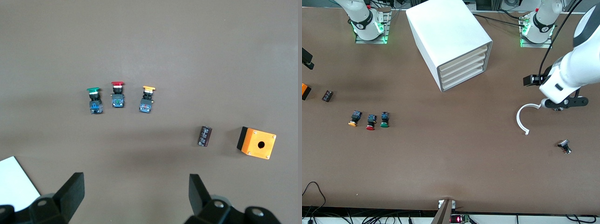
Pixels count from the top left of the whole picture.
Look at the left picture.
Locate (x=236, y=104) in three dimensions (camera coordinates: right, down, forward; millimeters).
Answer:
(277, -26, 577)

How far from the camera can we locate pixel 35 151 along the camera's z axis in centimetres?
60.0

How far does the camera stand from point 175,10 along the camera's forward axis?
21.50 inches

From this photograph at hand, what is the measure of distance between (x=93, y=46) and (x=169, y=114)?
31.7cm

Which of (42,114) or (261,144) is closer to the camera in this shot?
(261,144)

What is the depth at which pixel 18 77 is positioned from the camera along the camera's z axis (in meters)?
0.573

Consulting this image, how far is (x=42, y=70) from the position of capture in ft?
1.869

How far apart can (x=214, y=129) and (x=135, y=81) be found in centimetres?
30.0

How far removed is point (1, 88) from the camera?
1.894 ft

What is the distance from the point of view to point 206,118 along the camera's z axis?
583mm

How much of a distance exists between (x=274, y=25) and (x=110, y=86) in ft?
1.776

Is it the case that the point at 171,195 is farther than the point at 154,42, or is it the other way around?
the point at 171,195

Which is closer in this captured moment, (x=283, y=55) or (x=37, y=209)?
(x=37, y=209)

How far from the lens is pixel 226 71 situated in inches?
22.28

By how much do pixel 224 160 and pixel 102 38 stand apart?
0.558 meters

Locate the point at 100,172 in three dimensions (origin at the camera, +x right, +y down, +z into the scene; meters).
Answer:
(-0.167, 0.201, 0.606)

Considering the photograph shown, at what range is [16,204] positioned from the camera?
0.530 m
